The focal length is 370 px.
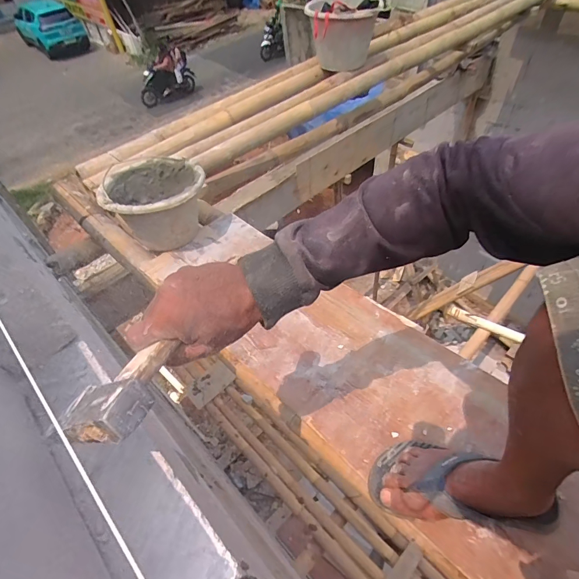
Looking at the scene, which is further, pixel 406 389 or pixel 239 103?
pixel 239 103

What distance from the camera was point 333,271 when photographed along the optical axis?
33.3 centimetres

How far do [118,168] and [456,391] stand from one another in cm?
94.2

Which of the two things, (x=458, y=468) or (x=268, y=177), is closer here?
(x=458, y=468)

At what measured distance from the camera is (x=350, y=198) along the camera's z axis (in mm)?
336

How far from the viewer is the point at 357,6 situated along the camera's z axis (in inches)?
50.81

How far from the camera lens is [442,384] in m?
0.667

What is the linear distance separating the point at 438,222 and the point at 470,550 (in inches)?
18.39

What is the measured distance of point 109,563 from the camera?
293 mm

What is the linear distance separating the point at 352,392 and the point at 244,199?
1.710m

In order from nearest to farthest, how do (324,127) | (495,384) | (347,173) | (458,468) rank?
(458,468), (495,384), (324,127), (347,173)

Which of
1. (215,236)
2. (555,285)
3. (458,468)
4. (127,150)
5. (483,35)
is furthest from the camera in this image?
(483,35)

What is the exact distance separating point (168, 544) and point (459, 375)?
0.557 meters

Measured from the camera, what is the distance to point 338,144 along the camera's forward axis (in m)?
2.328

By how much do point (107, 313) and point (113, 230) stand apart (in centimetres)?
94.4

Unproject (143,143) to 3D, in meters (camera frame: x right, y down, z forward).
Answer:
(-0.486, -0.486, 1.230)

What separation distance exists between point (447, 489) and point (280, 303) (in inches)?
15.02

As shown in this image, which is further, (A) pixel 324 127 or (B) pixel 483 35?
(B) pixel 483 35

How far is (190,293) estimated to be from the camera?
312 mm

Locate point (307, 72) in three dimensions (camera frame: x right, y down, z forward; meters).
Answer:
(0.069, -0.846, 1.444)

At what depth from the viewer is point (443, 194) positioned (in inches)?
12.25

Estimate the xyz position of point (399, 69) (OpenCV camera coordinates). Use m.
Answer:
(0.450, -0.904, 1.518)

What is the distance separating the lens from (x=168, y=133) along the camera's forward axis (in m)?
1.241
